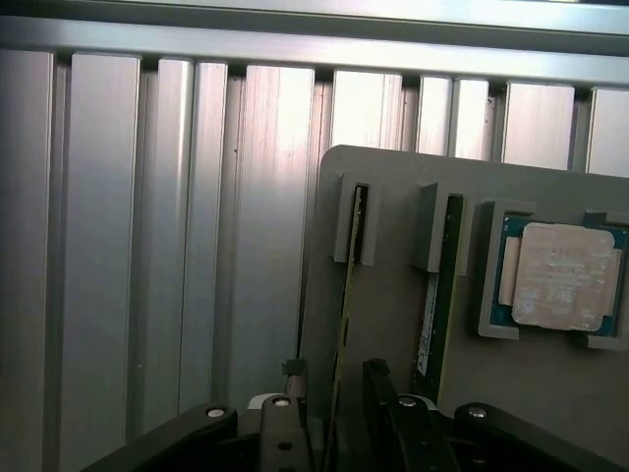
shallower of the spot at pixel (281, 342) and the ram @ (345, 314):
the ram @ (345, 314)
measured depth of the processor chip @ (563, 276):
15.8 centimetres
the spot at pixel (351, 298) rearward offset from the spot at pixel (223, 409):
7.6 centimetres
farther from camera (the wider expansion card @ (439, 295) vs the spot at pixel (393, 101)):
the spot at pixel (393, 101)
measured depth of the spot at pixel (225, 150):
17.9 centimetres
